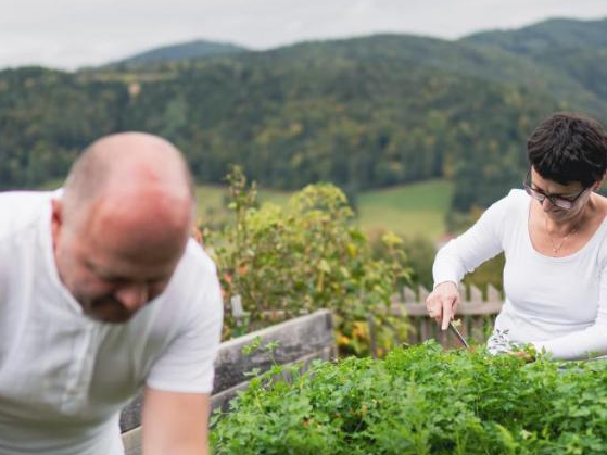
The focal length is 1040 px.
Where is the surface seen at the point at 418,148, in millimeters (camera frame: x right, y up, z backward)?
(6022, 4135, -54256)

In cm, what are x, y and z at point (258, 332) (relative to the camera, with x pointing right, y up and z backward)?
(-19, -46, -456)

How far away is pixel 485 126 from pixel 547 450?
54.0 metres

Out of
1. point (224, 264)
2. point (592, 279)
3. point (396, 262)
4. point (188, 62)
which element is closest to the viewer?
point (592, 279)

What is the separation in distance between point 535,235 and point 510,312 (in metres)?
0.30

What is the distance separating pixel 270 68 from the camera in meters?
62.5

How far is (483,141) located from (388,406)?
52.6 m

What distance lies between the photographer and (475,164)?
5258cm

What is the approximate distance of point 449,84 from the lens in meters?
62.1

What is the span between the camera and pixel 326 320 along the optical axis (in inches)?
207

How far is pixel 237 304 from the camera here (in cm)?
707

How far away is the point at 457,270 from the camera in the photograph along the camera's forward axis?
382 cm

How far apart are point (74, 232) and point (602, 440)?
1355 millimetres

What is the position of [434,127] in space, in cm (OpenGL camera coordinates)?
(706, 536, -5576)

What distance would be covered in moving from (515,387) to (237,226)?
5.31 meters

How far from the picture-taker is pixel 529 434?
2368 millimetres

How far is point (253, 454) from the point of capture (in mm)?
2552

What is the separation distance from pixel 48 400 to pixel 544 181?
202 centimetres

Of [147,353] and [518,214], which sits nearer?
[147,353]

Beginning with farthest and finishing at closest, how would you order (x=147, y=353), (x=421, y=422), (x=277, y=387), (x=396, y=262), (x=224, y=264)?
1. (x=396, y=262)
2. (x=224, y=264)
3. (x=277, y=387)
4. (x=421, y=422)
5. (x=147, y=353)

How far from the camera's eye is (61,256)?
171 cm

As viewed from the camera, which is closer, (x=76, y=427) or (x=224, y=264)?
(x=76, y=427)

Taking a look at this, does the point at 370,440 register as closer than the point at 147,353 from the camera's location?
No
